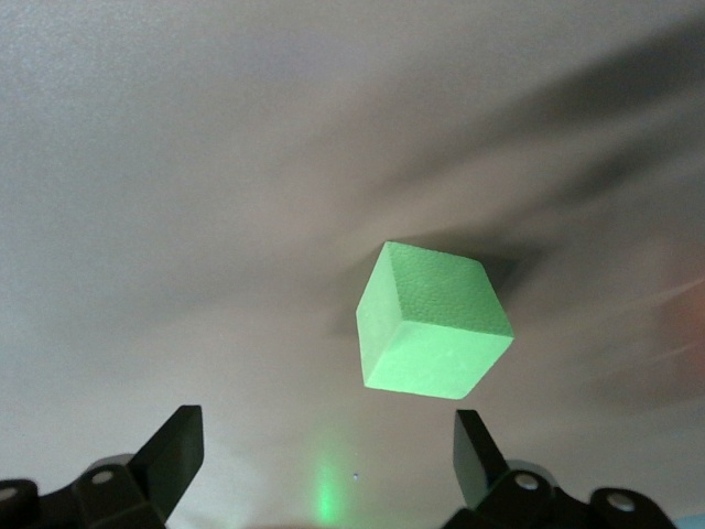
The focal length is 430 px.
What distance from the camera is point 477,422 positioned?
139 mm

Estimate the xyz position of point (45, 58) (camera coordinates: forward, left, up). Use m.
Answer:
(0.169, 0.124, 0.084)

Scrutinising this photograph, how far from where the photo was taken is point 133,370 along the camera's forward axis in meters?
0.304

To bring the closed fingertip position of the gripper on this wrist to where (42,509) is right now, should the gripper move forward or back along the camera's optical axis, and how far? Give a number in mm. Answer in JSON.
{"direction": "back", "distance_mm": 66}

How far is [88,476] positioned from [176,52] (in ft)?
0.502

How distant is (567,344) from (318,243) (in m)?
0.204

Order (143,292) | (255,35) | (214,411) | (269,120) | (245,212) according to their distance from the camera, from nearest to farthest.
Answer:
(255,35), (269,120), (245,212), (143,292), (214,411)

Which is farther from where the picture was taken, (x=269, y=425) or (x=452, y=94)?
(x=269, y=425)

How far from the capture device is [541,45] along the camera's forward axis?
0.176m

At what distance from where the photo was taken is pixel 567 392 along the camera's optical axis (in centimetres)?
35.7

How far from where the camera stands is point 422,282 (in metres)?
0.221

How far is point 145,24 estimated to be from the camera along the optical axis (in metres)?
0.163

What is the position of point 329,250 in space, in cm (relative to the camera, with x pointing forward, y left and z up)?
(24.2, 1.5, 1.0)

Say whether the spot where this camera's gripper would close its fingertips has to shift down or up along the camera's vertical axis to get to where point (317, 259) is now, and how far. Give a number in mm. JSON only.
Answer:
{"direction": "up", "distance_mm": 68}

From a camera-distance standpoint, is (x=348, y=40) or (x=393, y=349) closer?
(x=348, y=40)

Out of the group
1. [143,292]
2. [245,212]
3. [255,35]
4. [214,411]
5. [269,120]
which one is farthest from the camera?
[214,411]

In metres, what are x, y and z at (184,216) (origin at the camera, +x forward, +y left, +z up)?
(0.221, 0.089, 0.027)

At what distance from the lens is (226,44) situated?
0.169m

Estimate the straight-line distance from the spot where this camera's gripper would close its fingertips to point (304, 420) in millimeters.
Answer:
211

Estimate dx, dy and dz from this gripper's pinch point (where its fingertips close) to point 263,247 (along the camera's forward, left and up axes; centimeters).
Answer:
(7.3, 4.1, 7.4)

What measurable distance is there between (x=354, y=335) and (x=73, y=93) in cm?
20.3

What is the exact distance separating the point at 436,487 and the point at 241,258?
1.227 feet

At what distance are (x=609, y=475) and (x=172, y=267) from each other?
0.513m

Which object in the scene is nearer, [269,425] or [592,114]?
[592,114]

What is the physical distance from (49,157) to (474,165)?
0.661 feet

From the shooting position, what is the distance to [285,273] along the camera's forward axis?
25.1cm

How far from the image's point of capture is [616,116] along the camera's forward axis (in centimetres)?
19.8
